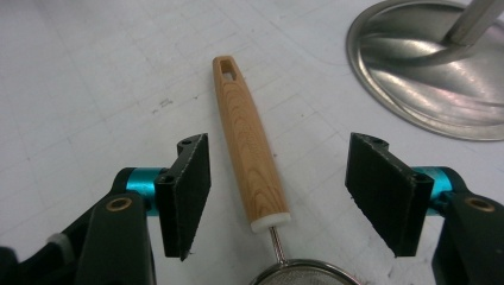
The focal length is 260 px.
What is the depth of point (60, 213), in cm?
14.3
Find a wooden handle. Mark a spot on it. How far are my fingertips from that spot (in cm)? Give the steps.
Where the fingertips would meet: at (272, 157), depth ~ 11.2 cm
Wooden handle: at (263, 197), depth ~ 12.4 cm
Forward = object depth - fingertip depth = 12.4 - 11.2 = 1.2 cm
Right of the fingertips ~ -0.3 cm
Down from the fingertips ~ 2.0 cm
Straight-line distance = sqrt(forward**2 + right**2 + down**2) = sqrt(1.2**2 + (-0.3)**2 + 2.0**2) = 2.4 cm
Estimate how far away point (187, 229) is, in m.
0.073
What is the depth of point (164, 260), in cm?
13.1
